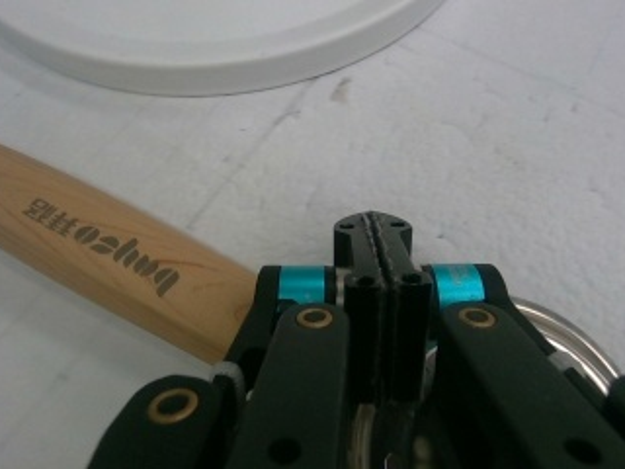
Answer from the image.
I'm wondering how far the spot at pixel (94, 40) is from the wooden-handled strainer located at (88, 247).
A) 37 millimeters
B) 171 millimeters
C) 80 millimeters
C
From this vantage point, how far off is the wooden-handled strainer located at (88, 247)?
A) 152 millimeters
B) 89 millimeters
B
I need the actual distance from the spot at pixel (45, 129) to the spot at pixel (49, 71), not the on-screen one.
A) 25 millimeters
B) 54 millimeters
A
For the spot at pixel (579, 339) and the spot at pixel (94, 40), whose distance to the camera is larger?
A) the spot at pixel (94, 40)
B) the spot at pixel (579, 339)
A
camera to the spot at pixel (92, 262) distance pls
A) 174 millimeters
B) 681 millimeters
C) 344 millimeters
D) 88 millimeters
D
Let me know the depth of the spot at pixel (49, 71).
A) 304 millimeters
B) 144 millimeters
C) 644 millimeters
B
What's the camera depth reading for the spot at pixel (415, 313)?
A) 73 millimeters
B) 36 millimeters
A
depth of the spot at pixel (49, 428)
A) 48 millimeters
B) 99 millimeters
B
